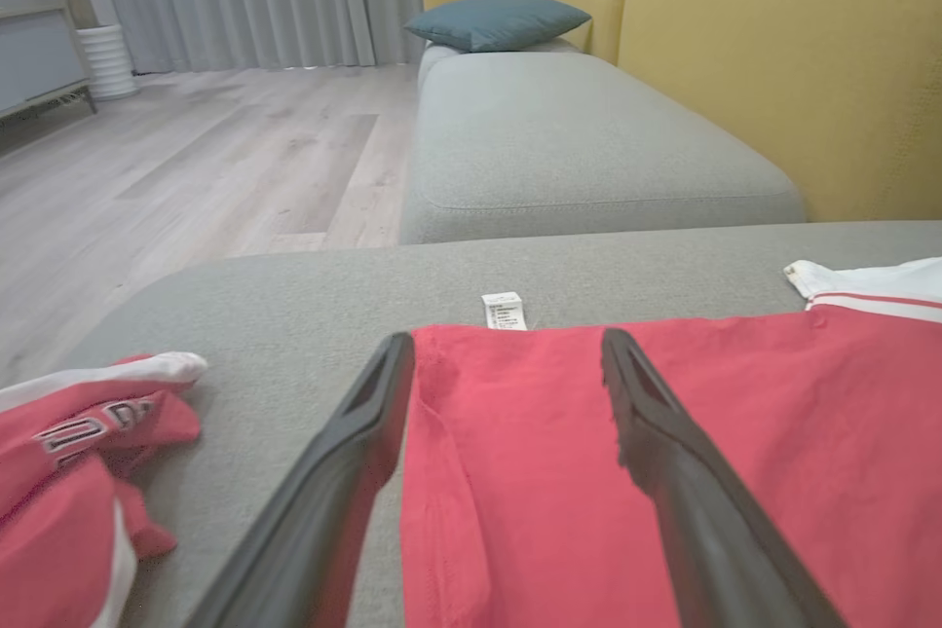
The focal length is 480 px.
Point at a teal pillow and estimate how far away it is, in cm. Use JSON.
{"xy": [491, 21], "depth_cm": 150.8}
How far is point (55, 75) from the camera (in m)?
2.104
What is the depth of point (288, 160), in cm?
173.8
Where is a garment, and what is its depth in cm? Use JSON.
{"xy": [808, 438], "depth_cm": 23.9}
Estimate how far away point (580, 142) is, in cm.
70.1
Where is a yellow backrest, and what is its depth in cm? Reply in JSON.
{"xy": [855, 80], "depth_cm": 60.2}
